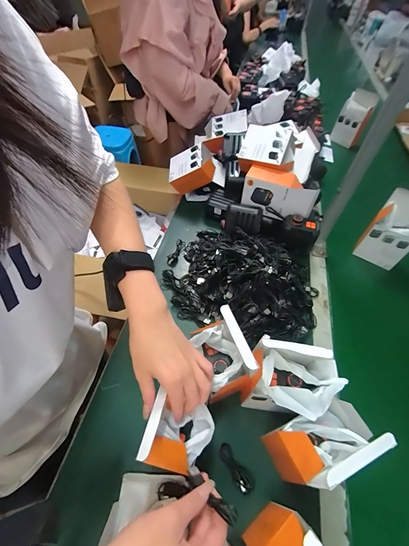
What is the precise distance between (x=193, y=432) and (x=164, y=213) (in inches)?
31.58

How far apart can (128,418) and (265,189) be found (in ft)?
1.894

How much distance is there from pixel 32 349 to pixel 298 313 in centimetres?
47.6

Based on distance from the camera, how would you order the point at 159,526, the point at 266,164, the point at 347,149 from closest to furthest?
the point at 159,526
the point at 266,164
the point at 347,149

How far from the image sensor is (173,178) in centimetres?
73.4

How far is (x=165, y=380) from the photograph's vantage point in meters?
0.280

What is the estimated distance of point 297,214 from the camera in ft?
2.063

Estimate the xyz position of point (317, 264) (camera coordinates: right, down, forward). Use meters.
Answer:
(0.296, -0.023, 0.669)

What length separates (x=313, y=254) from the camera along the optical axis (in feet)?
2.240

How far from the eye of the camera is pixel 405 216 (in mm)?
608

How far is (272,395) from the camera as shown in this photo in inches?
13.66

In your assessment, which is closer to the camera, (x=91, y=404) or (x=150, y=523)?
(x=150, y=523)

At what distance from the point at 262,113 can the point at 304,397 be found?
2.909ft

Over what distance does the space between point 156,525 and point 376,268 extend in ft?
2.375

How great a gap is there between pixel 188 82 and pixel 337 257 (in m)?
0.731

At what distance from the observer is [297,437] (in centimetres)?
31.7

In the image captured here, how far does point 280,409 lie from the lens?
0.447 meters

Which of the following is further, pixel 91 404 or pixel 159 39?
pixel 159 39

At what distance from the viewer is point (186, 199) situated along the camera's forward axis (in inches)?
31.19

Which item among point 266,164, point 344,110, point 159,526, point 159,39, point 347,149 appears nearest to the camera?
point 159,526

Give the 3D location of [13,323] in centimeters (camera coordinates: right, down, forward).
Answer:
(-16.6, 4.4, 22.2)

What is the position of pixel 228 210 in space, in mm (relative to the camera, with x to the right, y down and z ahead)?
(64, -165, 669)

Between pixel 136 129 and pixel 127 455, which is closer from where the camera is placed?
pixel 127 455
